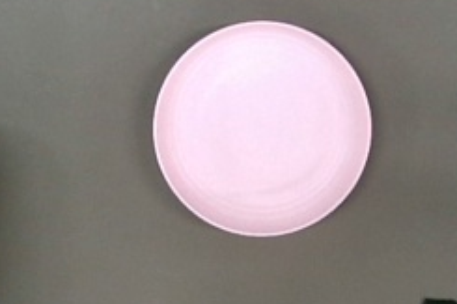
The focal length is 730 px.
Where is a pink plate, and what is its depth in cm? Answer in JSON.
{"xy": [260, 109], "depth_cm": 68.0}
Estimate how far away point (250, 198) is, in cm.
68.5
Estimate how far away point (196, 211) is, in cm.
67.0
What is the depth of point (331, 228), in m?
0.697
